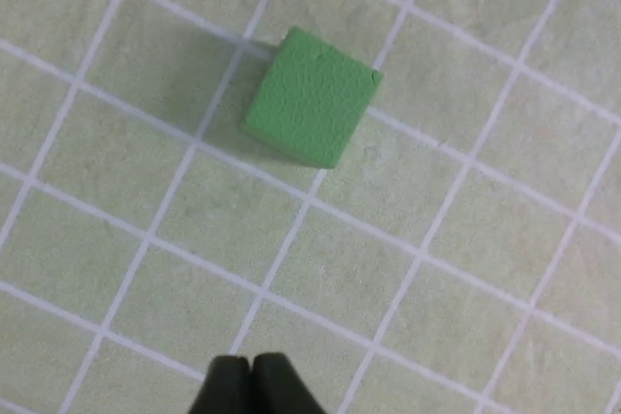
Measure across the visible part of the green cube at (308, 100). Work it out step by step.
True span ≈ 3.5 cm
Opposite edges: (263, 76), (357, 126)
Span in pixels = √((357 - 263)² + (126 - 76)²) = 106 px
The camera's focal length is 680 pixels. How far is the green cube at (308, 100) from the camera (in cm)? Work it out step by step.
Depth = focal length × true span / span in pixels = 680 × 3.5 / 106 = 22.5 cm
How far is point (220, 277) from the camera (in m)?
0.263
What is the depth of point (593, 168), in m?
0.266
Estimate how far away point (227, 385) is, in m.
0.101
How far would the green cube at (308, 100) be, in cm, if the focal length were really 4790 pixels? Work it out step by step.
Depth = focal length × true span / span in pixels = 4790 × 3.5 / 106 = 158.2 cm
